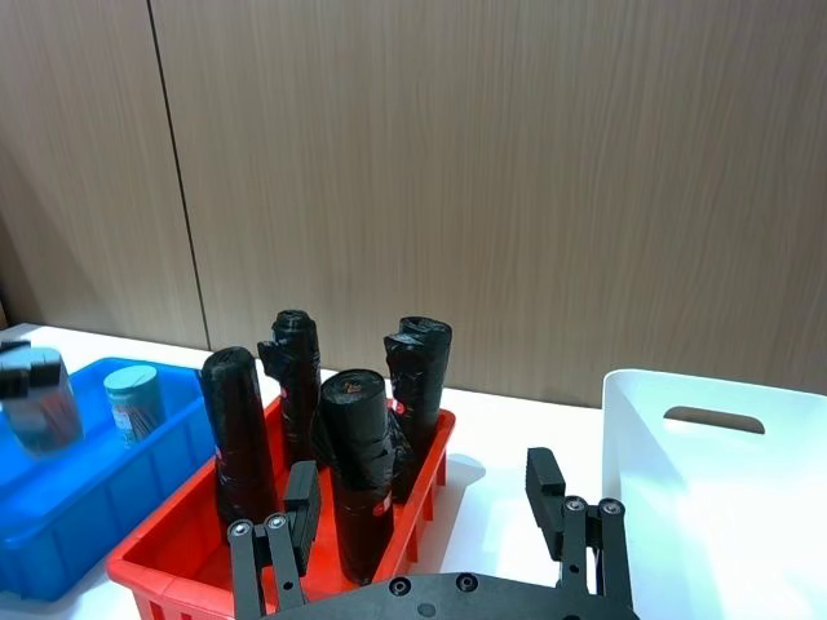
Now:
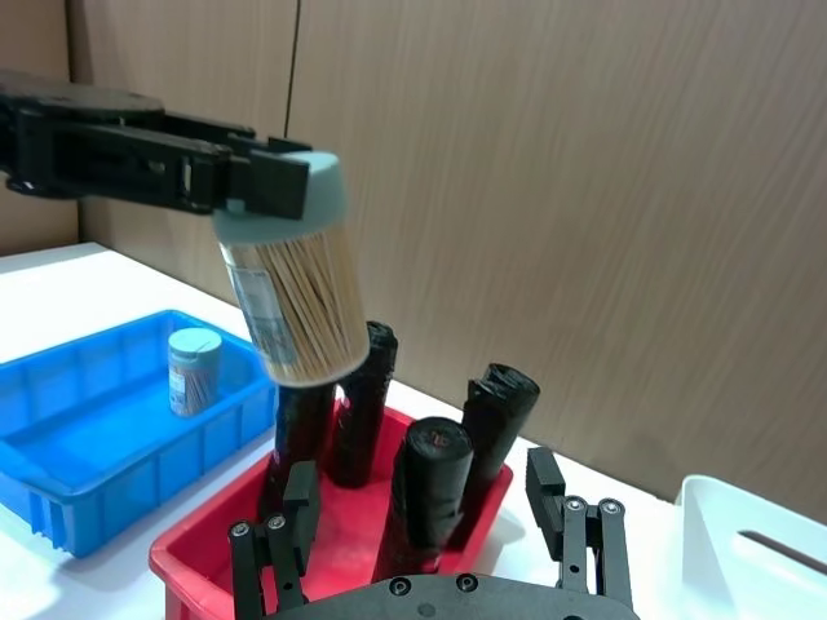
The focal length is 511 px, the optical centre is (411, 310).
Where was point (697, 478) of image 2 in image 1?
[618, 372]
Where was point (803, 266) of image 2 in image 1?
[663, 162]
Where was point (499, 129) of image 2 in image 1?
[369, 110]
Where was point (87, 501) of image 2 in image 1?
[41, 541]
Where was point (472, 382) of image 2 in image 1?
[387, 338]
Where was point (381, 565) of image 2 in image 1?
[340, 527]
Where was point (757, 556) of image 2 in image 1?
[688, 427]
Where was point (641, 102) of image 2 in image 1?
[484, 52]
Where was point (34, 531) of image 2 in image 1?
[2, 591]
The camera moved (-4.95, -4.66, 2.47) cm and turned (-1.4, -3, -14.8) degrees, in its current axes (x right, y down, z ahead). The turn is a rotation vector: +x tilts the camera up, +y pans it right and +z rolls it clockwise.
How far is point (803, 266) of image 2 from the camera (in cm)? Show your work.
Same point in image 1: (663, 162)
Lens distortion: small
With the camera's turn undone = (663, 162) rotated by (1.4, 3, 14.8) degrees = (731, 219)
Disparity in x = 731 − 803 = -72 px
Pixels from centre = 731 − 411 = 320 px
Depth = (focal length × move right − pixels from centre × move ahead) / disparity = (511 × (-4.95) − 320 × 2.47) / (-72) = (-2529.45 − 790.4) / (-72) = -3319.85 / (-72) = 46.1 cm
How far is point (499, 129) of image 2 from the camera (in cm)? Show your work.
Same point in image 1: (369, 110)
Lens distortion: small
With the camera's turn undone = (369, 110) rotated by (1.4, 3, 14.8) degrees = (450, 95)
Disparity in x = 450 − 499 = -49 px
Pixels from centre = 450 − 411 = 39 px
Depth = (focal length × move right − pixels from centre × move ahead) / disparity = (511 × (-4.95) − 39 × 2.47) / (-49) = (-2529.45 − 96.33) / (-49) = -2625.78 / (-49) = 53.6 cm
